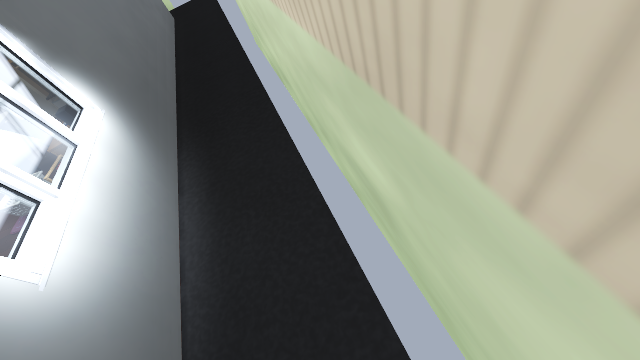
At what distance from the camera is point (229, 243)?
7.147 feet

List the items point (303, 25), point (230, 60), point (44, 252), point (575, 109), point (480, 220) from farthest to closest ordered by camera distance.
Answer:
point (230, 60) > point (44, 252) > point (303, 25) > point (480, 220) > point (575, 109)

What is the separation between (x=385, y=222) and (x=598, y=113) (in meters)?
1.383

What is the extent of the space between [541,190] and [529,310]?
0.345m

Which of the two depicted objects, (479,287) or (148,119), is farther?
(148,119)

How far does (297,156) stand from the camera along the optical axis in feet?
8.412

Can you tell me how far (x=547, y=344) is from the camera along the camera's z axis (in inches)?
21.39

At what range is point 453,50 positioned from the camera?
38.2 centimetres

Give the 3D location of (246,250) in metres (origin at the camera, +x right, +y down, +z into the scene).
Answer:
(-0.594, 0.570, 2.088)

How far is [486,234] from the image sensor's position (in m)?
0.553

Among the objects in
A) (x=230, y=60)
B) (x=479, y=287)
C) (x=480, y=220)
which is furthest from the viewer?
(x=230, y=60)

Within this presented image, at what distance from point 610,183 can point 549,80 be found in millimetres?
125

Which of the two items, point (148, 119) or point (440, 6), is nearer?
point (440, 6)

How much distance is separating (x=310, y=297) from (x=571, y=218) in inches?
63.66

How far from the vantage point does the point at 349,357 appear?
57.67 inches

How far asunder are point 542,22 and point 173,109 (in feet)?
14.408

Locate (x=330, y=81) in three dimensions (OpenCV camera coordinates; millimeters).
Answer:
(46, -434, 1137)

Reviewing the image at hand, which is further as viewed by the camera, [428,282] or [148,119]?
[148,119]

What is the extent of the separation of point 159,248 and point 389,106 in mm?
2128

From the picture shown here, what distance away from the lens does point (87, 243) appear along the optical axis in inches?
59.06

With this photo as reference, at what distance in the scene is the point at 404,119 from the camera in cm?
64.5

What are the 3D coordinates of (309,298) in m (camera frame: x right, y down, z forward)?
(-0.070, 0.790, 1.721)

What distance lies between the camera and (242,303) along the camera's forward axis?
6.022 ft
